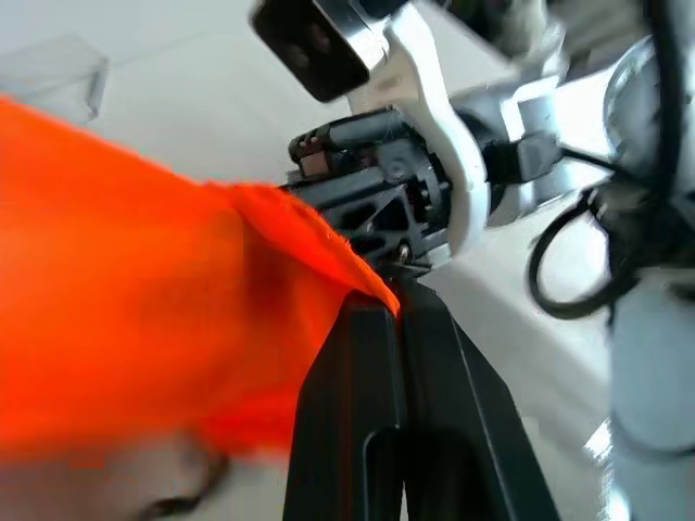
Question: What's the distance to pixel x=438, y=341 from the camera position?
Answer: Close to 6.9 cm.

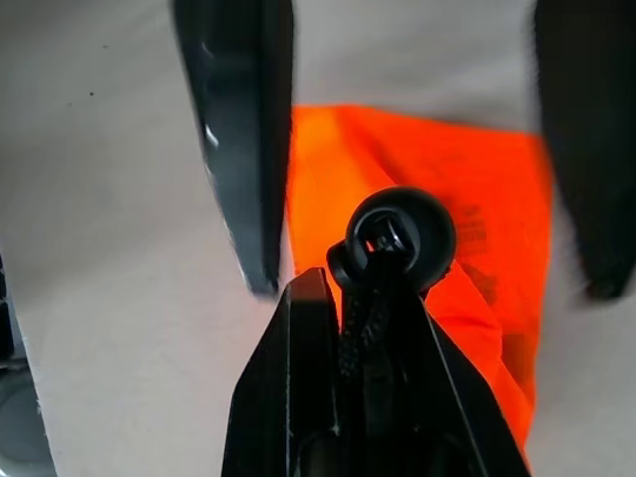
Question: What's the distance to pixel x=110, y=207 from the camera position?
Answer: Close to 23.5 cm.

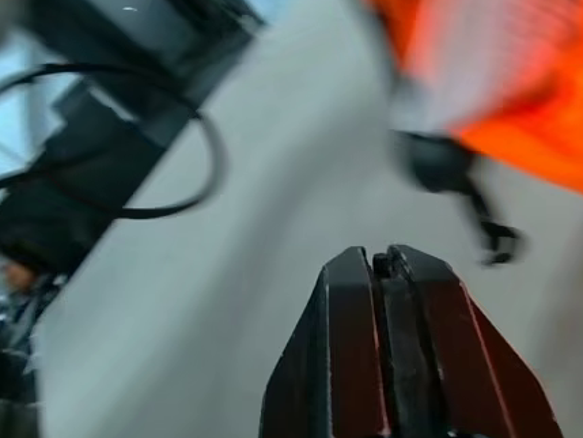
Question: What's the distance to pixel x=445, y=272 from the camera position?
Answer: Close to 7.6 cm.

